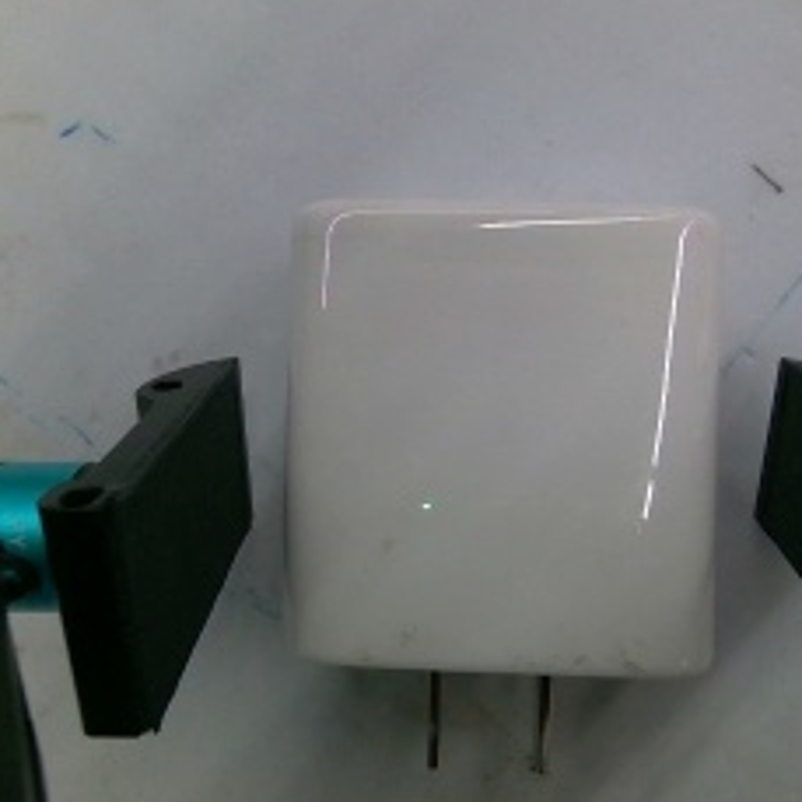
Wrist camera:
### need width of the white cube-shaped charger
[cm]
The true width of the white cube-shaped charger is 4.5 cm.

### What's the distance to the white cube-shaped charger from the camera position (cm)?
The white cube-shaped charger lies at roughly 8.0 cm from the camera.

